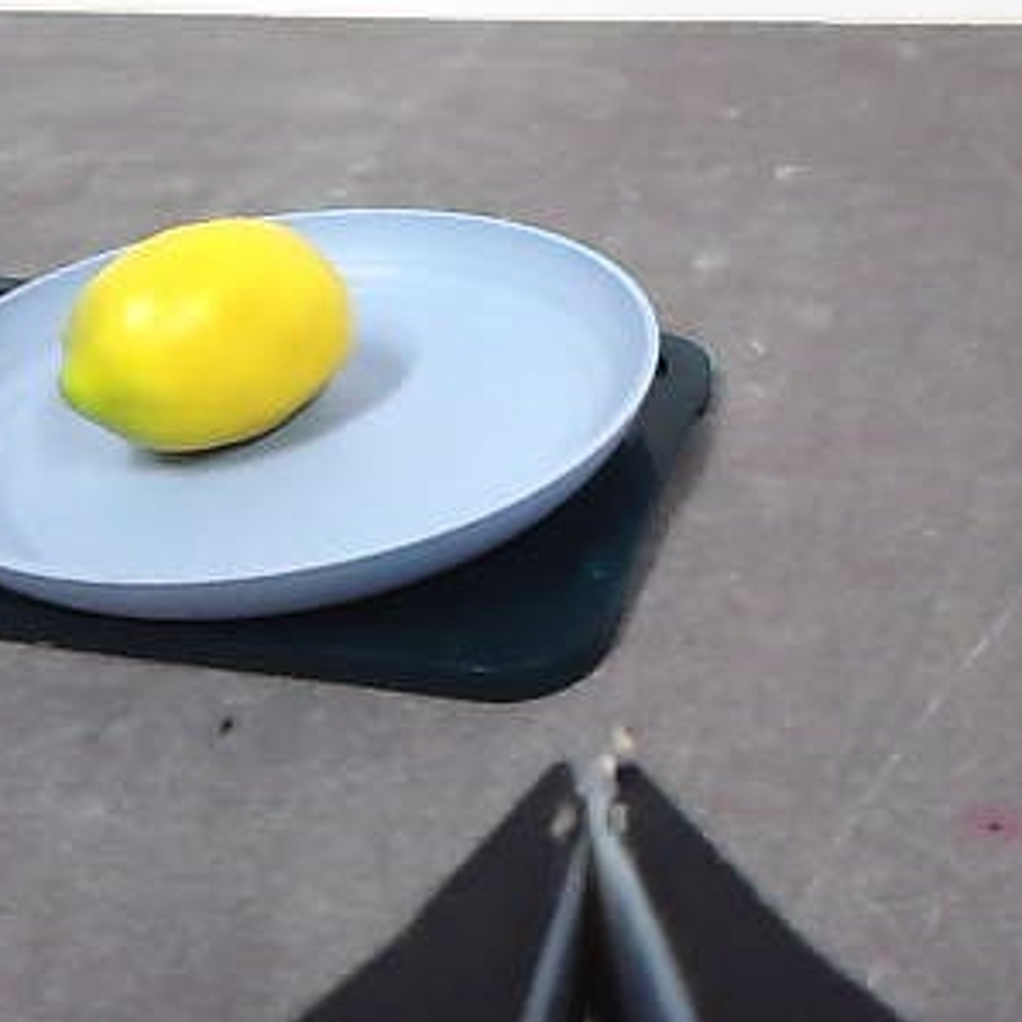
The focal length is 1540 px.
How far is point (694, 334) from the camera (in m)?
0.476
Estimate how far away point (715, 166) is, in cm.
59.3
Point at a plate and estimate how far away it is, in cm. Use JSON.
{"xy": [492, 378], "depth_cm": 42.8}
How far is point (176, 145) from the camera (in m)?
0.639
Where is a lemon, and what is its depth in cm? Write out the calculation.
Pixel: (210, 327)
Opposite edges: (63, 336), (351, 336)
Span in pixels = 351 - 63 = 288 px
True span ≈ 7.2 cm
Distance = focal length × true span / span in pixels = 1540 × 7.2 / 288 = 38.5 cm
